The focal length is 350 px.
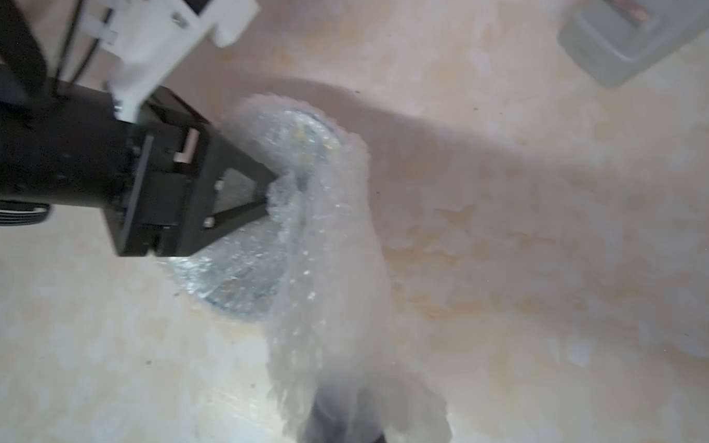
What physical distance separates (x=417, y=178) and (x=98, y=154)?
19.1 centimetres

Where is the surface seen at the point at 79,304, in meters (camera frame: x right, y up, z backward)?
(-0.235, -0.066, -0.295)

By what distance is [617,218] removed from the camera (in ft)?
0.735

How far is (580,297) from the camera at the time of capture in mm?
220

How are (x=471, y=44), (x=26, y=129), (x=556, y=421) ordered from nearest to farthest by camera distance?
(x=26, y=129), (x=556, y=421), (x=471, y=44)

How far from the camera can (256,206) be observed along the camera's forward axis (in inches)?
8.72

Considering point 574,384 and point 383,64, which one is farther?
point 383,64

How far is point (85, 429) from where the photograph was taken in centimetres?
27.3

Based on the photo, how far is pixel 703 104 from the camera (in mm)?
226

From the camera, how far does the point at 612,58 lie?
21.6cm

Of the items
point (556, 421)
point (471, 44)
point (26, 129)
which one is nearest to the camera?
point (26, 129)

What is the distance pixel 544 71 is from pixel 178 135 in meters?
0.245

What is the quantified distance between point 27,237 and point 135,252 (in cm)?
24.9

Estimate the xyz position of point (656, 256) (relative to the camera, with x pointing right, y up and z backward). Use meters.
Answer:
(0.182, -0.019, -0.216)

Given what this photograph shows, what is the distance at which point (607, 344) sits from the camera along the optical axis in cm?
21.3

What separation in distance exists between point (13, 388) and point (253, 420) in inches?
8.81

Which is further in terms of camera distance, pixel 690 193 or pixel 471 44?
pixel 471 44

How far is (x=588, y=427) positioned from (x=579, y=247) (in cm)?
9.7

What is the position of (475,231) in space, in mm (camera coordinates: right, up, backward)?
(82, -6, -240)

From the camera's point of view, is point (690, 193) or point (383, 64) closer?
point (690, 193)

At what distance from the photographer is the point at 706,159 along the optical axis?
0.220 metres

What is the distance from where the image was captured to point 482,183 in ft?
0.803
